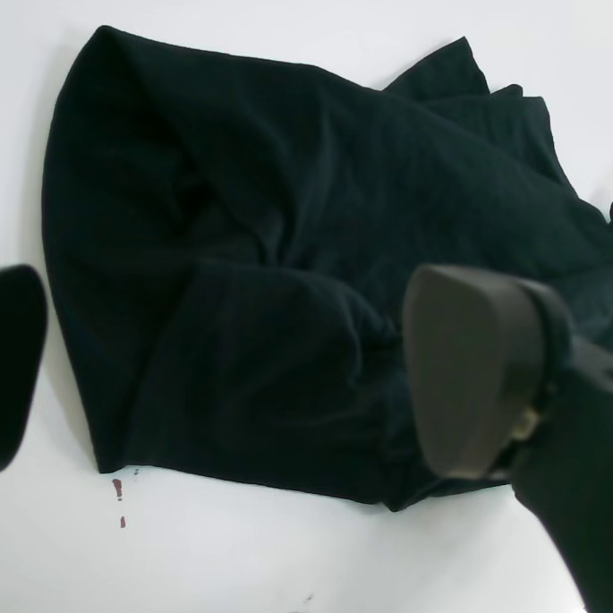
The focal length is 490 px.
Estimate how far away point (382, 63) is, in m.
0.360
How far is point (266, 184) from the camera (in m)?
0.287
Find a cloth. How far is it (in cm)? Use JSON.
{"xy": [259, 184], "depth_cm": 28.7}
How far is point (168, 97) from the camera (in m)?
0.270
